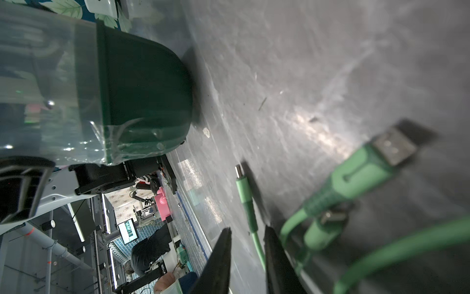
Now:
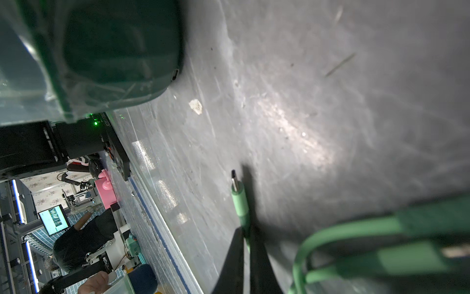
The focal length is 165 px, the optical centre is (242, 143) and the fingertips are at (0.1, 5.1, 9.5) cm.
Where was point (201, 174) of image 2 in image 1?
[216, 183]
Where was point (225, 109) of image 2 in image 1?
[220, 133]
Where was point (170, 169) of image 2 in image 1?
[199, 181]
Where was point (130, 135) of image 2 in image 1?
[174, 156]
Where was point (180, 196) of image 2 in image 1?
[207, 203]
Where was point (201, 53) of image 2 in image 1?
[204, 98]
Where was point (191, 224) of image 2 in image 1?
[216, 227]
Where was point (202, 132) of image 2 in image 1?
[212, 150]
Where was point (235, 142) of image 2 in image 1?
[228, 156]
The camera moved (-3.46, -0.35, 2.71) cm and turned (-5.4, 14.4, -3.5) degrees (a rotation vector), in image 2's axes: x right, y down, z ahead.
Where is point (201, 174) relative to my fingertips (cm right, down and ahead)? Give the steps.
In image 1: (216, 183)
Lens distortion: small
With the camera's turn undone = (216, 183) rotated by (5.4, -14.4, 3.5) degrees = (170, 166)
Parallax in x = 170 − 201 = -31 px
Pixels from centre = 170 − 242 = -72 px
Depth = (focal length × move right − pixels from centre × move ahead) ÷ parallax = (165 × (-3.46) − (-72) × 2.71) ÷ (-31) = (-570.9 − (-195.12)) ÷ (-31) = -375.78 ÷ (-31) = 12.1 cm
Right of the camera = (x − centre x) × depth ÷ focal length = (201 − 242) × 12.1 ÷ 165 = -3.0 cm
Down from the camera = (y − centre y) × depth ÷ focal length = (174 − 143) × 12.1 ÷ 165 = 2.3 cm
From the fingertips = (right, down, depth) − fingertips = (-3.0, 2.3, 12.1) − (0.1, 5.1, 9.5) = (-3.1, -2.8, 2.6) cm
If I closed now, would that point be between the fingertips? no
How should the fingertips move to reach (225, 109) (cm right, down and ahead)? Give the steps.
In image 1: (220, 133)
Lens distortion: small
With the camera's turn undone = (220, 133) rotated by (5.4, -14.4, 3.5) degrees = (176, 113)
Parallax in x = 176 − 225 = -49 px
Pixels from centre = 176 − 242 = -66 px
Depth = (focal length × move right − pixels from centre × move ahead) ÷ parallax = (165 × (-3.46) − (-66) × 2.71) ÷ (-49) = (-570.9 − (-178.86)) ÷ (-49) = -392.04 ÷ (-49) = 8.0 cm
Right of the camera ≈ -0.8 cm
Down from the camera ≈ -1.5 cm
From the fingertips = (right, down, depth) − fingertips = (-0.8, -1.5, 8.0) − (0.1, 5.1, 9.5) = (-0.9, -6.6, -1.5) cm
If I closed now, would that point be between the fingertips? no
